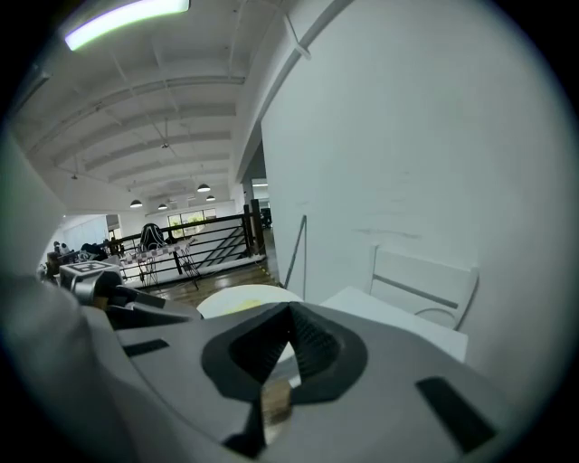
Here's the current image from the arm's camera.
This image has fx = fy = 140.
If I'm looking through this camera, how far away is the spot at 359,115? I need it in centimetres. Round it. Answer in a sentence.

The range from the camera to the spot at 359,115 is 38 centimetres.

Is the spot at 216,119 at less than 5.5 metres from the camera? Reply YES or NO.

YES

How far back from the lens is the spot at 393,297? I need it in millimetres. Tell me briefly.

The spot at 393,297 sits 366 millimetres from the camera.

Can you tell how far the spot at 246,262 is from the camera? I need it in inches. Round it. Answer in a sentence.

From the viewpoint of this photo, the spot at 246,262 is 96 inches away.

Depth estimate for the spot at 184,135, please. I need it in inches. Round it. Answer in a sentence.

From the viewpoint of this photo, the spot at 184,135 is 106 inches away.

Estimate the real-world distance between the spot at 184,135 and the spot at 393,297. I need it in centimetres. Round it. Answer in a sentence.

The vector from the spot at 184,135 to the spot at 393,297 has a length of 493 centimetres.

